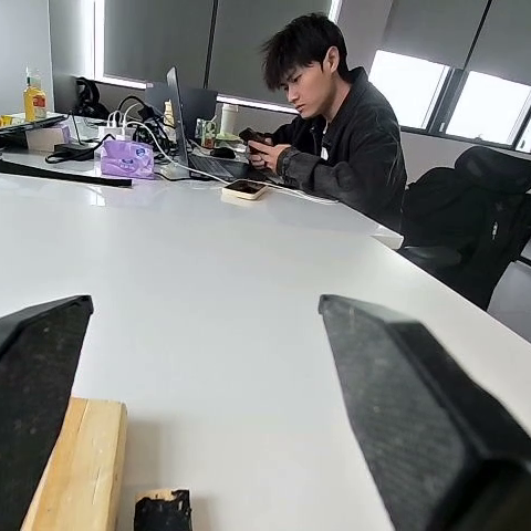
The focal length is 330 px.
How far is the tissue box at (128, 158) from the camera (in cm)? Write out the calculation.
True size ≈ 10.8 cm
Opposite edges: (101, 156), (152, 161)
Size in pixels = √((152 − 101)² + (161 − 156)²) = 51 px
Depth = focal length × true size ÷ size in pixels = 330 × 10.8 ÷ 51 = 69.9 cm
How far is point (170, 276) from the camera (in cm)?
35.7
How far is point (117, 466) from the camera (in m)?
0.151
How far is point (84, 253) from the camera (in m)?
0.378
